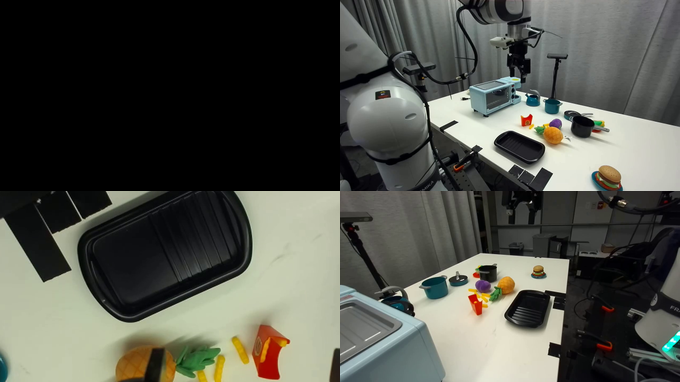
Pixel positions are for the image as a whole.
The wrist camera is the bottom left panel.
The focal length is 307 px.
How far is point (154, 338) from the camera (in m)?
0.54
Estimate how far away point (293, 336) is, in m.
0.55
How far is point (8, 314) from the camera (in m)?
0.50
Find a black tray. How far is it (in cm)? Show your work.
Position in the image: (164, 249)
Opposite edges: (88, 288), (246, 212)
Size in the image = sqrt((246 - 88)**2 + (288 - 212)**2) = 175 px
Physical size ~ 26.4 cm
Depth = focal length * physical size / size in the image = 307 * 26.4 / 175 = 46.3 cm
